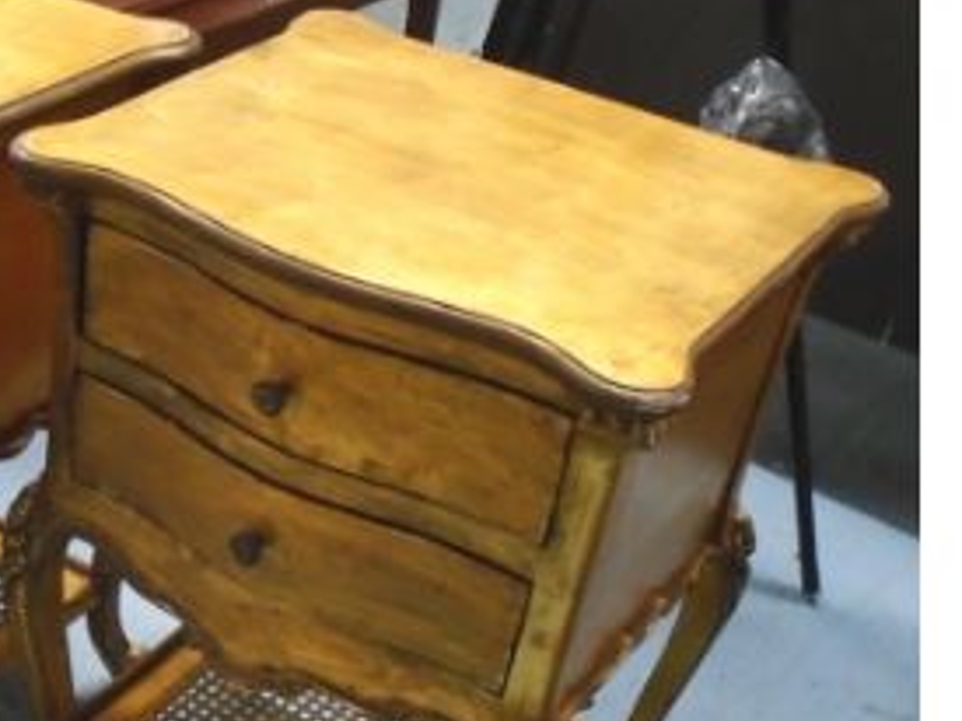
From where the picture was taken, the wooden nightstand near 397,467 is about one hundred fifty-five centimetres away.
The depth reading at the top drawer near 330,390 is one hundred fifty-six centimetres.
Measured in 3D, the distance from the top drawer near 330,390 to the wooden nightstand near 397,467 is seven centimetres.
